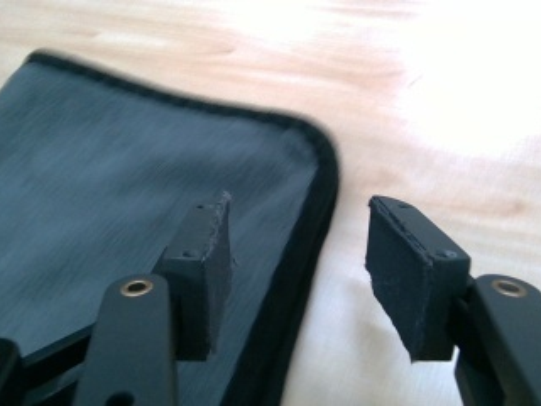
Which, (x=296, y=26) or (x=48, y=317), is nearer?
(x=48, y=317)

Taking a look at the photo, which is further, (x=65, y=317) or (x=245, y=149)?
(x=245, y=149)

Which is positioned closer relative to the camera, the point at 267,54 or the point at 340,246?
the point at 340,246

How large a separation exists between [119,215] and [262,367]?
95mm

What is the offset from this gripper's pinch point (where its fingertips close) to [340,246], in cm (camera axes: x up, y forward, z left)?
(-1.1, 3.2, -1.9)

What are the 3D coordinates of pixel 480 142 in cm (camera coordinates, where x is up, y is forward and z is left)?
(2.6, 16.0, -9.2)

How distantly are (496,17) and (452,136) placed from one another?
0.288 feet

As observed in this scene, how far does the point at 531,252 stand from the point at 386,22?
146 millimetres

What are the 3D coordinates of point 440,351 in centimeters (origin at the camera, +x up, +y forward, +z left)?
(-2.9, 7.3, -3.4)

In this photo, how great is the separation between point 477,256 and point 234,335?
93mm

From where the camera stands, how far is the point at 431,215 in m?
0.147

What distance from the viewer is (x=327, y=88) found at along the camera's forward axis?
7.50 inches

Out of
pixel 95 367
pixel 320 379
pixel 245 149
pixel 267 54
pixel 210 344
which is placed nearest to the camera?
pixel 95 367

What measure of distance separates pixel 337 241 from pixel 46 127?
167 mm

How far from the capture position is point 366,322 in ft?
0.428

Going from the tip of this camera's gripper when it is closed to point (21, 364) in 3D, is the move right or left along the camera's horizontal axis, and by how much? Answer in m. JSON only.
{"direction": "left", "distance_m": 0.049}

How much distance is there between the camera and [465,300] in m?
0.069

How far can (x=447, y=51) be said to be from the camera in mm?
191

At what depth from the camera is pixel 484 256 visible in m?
0.135

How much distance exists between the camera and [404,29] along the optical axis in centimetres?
20.4

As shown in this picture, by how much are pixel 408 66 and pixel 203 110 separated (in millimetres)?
108

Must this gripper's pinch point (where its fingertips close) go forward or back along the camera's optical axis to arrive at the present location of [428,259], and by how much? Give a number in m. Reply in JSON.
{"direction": "back", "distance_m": 0.042}

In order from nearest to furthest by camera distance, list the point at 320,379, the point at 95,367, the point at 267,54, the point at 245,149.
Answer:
the point at 95,367 < the point at 320,379 < the point at 245,149 < the point at 267,54

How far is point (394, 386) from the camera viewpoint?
0.391ft

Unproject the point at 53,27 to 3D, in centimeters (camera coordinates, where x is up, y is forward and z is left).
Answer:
(12.7, 26.5, 15.8)

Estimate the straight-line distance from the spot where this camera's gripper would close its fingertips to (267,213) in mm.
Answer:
37

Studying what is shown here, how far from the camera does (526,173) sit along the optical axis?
149mm
